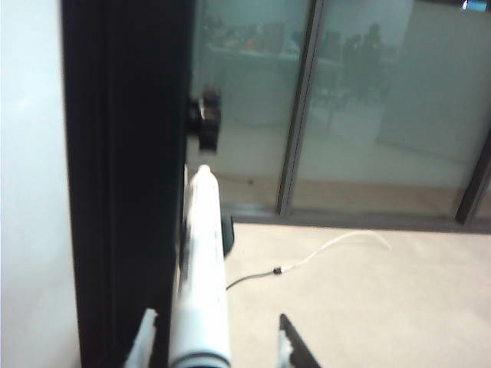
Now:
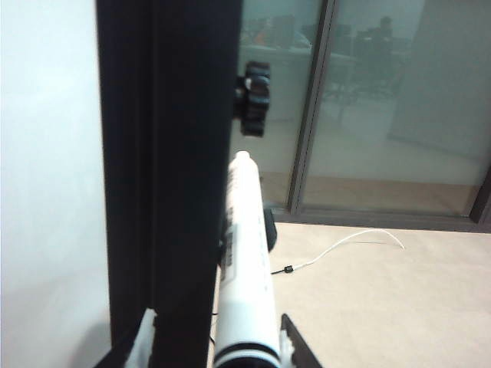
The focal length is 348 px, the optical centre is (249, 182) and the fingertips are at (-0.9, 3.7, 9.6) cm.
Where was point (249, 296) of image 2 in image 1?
[202, 307]
